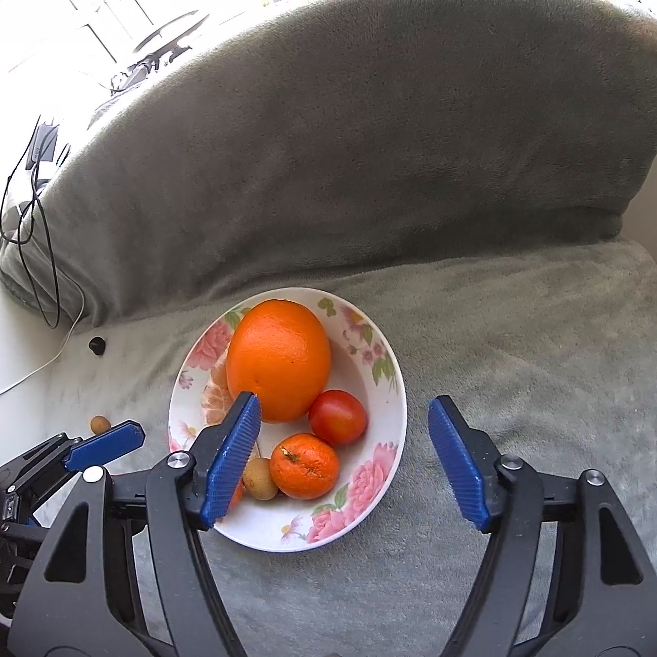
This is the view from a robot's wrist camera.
Question: Give a pixel on the big orange, and its distance along the optical axis in cm.
Answer: (279, 360), 16.4cm

Question: Locate a red tomato and estimate the distance from the camera (cm).
Answer: (337, 417), 16.8cm

